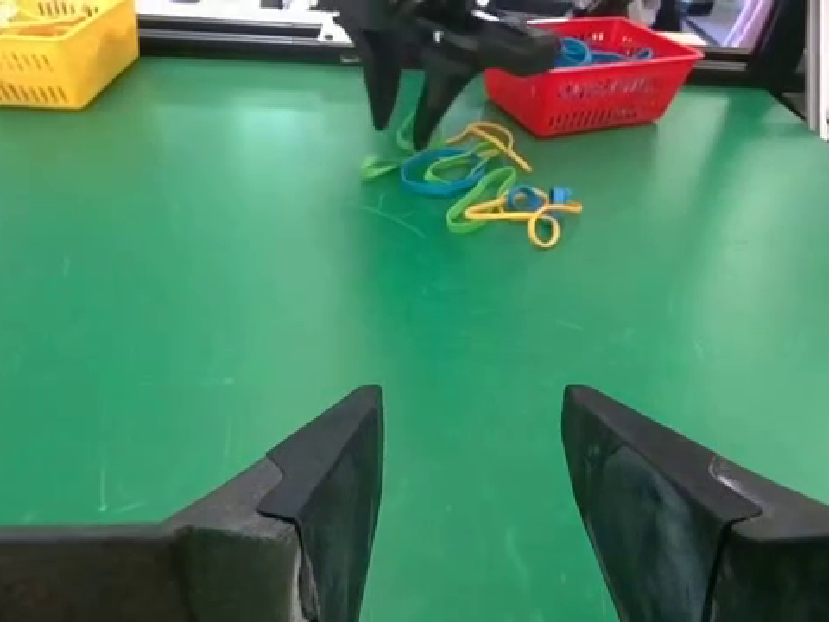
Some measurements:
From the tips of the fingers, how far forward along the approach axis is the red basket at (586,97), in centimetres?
35.5 centimetres or so.

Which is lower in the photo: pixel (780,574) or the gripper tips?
Pixel (780,574) is lower in the photo.

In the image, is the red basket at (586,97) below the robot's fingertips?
No.

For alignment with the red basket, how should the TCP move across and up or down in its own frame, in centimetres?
Just 11.3 centimetres to the right and 6.7 centimetres up.

